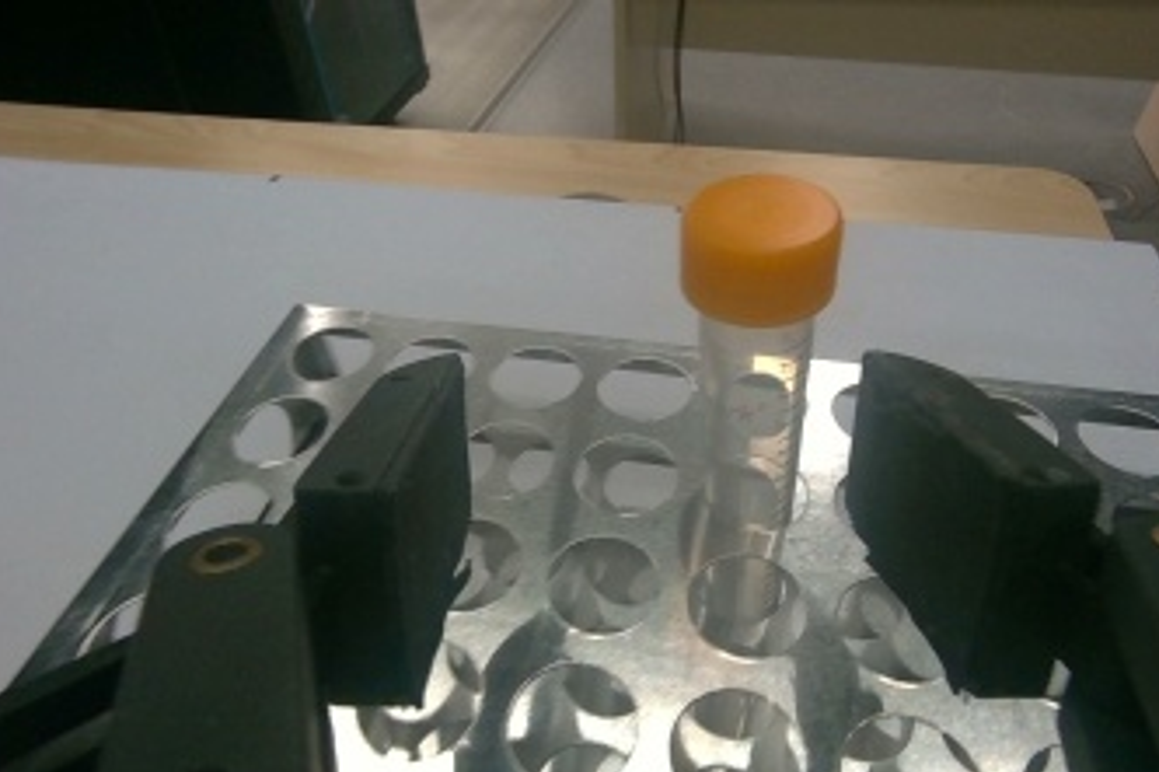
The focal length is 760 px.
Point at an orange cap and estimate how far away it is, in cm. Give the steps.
Pixel: (762, 221)
Edges: (682, 251), (836, 251)
Size in pixels = 836 − 682 = 154 px
Physical size ≈ 1.9 cm
Distance from the camera = focal length × physical size ÷ size in pixels = 760 × 1.9 ÷ 154 = 9.4 cm
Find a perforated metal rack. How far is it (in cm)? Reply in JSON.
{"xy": [685, 689], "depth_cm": 11.1}
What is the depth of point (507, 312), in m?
0.293
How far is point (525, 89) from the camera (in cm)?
209.4
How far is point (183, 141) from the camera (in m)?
0.452
